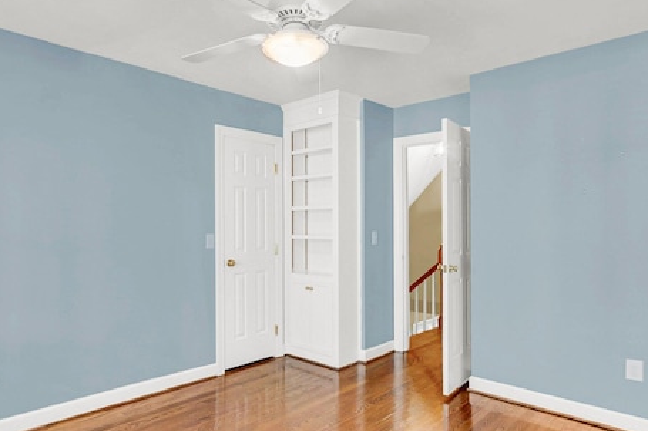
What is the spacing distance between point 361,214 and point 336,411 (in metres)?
1.83

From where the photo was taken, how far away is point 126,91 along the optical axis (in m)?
3.24

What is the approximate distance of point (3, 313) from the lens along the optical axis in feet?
8.57

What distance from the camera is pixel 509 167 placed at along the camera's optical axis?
11.5 ft

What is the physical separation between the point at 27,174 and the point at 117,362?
1434mm

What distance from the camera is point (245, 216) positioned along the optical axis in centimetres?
413

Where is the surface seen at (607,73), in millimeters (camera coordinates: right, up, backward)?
(1823, 923, -3120)

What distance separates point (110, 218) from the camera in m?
3.15

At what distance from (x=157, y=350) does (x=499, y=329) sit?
2584 millimetres

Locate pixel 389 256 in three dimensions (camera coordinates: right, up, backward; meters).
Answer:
(0.65, -0.42, -4.69)

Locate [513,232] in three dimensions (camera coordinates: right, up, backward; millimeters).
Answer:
(1376, -124, -3479)

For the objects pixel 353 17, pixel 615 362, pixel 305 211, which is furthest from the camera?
pixel 305 211

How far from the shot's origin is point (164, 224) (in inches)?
137

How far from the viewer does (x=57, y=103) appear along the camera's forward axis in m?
2.88

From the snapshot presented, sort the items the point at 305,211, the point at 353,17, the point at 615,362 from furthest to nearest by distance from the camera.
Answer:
the point at 305,211 > the point at 615,362 > the point at 353,17

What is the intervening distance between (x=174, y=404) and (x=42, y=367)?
930 mm

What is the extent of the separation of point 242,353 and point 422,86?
2809 millimetres

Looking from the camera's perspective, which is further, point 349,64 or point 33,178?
point 349,64

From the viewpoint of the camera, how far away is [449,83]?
387 centimetres

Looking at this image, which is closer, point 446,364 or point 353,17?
point 353,17

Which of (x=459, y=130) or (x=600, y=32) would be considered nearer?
(x=600, y=32)

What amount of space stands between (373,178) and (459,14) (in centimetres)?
205

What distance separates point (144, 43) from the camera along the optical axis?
2863mm
